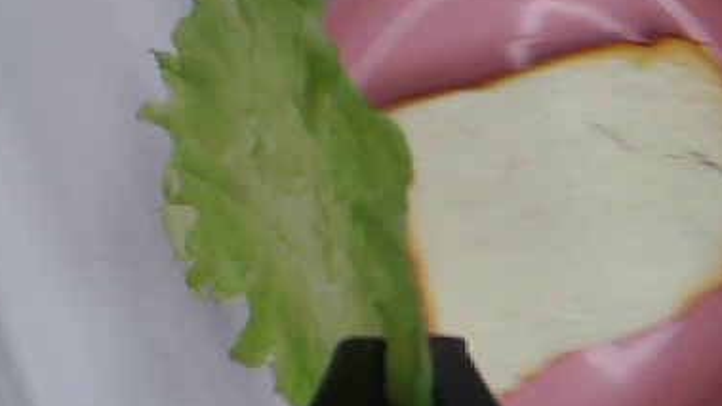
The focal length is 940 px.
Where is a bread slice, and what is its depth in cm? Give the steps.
Pixel: (585, 199)
Edge pixels: (541, 65), (622, 335)
Span in the image = sqrt((622 - 541)**2 + (335 - 65)**2) = 282 px
Physical span ~ 9.6 cm
Depth = focal length * physical span / span in the image = 940 * 9.6 / 282 = 32.0 cm
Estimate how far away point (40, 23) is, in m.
0.306
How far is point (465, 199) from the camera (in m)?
0.310
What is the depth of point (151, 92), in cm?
31.3
